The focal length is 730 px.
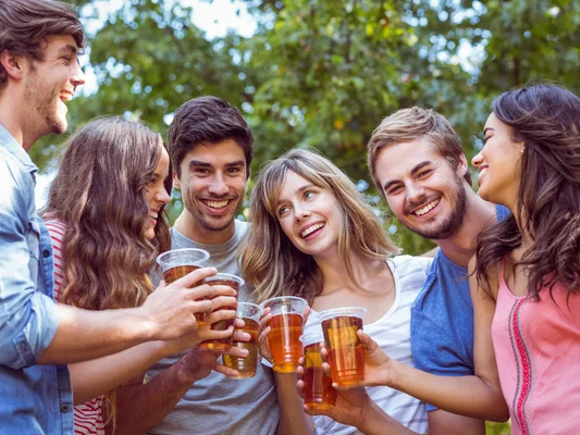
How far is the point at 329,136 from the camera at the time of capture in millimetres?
8542

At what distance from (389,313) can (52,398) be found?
1.95 metres

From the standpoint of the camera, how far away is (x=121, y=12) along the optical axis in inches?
383

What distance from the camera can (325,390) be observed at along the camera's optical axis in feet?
10.3

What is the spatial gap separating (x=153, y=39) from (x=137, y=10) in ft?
1.50

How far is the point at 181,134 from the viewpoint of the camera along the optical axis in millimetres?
4508

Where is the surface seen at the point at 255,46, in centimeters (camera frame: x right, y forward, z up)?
(-42, 881, 207)

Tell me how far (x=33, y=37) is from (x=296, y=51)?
5.59 meters

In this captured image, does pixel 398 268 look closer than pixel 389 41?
Yes

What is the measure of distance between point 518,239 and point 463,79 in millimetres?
6102

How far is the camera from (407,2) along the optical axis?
8984 millimetres

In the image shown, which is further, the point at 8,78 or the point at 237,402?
the point at 237,402

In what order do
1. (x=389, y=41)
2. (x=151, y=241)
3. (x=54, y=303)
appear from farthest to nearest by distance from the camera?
(x=389, y=41) > (x=151, y=241) > (x=54, y=303)

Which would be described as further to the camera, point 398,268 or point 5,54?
point 398,268

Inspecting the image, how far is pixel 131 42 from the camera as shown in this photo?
963cm

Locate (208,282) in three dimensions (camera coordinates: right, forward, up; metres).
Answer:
(-0.32, 2.88, -0.26)

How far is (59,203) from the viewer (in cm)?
333

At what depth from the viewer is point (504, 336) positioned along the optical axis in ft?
9.86

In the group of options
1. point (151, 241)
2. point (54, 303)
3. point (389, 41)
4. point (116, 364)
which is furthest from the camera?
point (389, 41)

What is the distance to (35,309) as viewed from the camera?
232cm

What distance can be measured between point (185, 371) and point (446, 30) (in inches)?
286

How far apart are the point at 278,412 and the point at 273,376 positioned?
0.19 m

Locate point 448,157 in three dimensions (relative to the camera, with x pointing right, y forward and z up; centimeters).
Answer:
(91, 417, 35)
